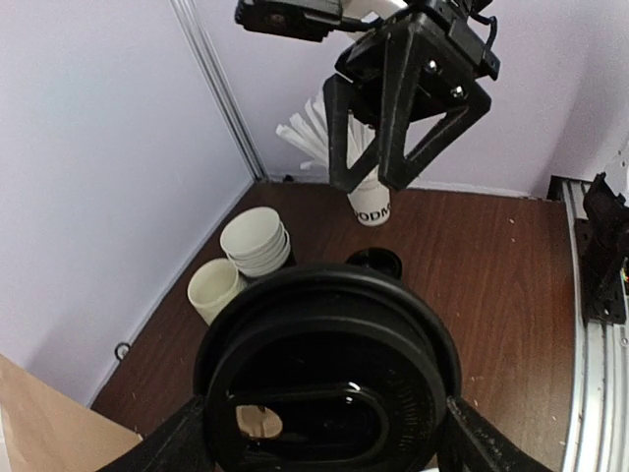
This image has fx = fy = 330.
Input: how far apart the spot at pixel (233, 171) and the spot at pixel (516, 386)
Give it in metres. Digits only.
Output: 0.745
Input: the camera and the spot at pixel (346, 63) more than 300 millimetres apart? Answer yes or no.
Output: No
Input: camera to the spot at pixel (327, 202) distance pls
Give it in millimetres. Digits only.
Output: 676
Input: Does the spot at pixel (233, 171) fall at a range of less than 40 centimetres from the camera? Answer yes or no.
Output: No
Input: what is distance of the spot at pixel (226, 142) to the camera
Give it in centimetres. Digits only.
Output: 75.9
